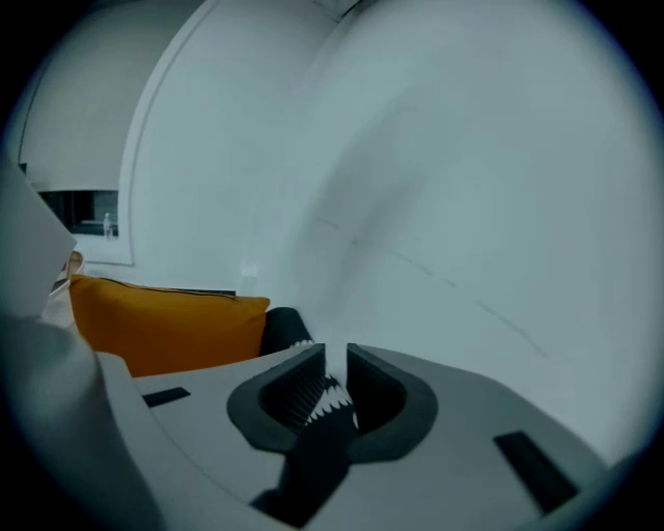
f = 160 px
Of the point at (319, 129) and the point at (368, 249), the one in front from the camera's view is the point at (368, 249).
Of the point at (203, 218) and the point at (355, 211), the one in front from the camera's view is the point at (355, 211).
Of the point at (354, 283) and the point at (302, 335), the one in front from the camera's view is the point at (354, 283).
